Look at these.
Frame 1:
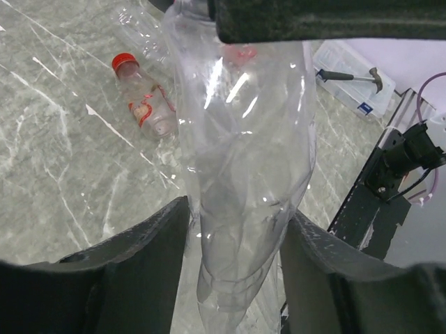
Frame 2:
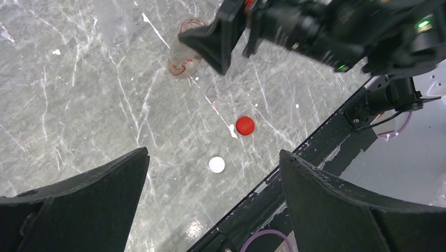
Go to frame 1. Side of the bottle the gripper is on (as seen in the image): right
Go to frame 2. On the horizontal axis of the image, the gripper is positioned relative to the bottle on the right.
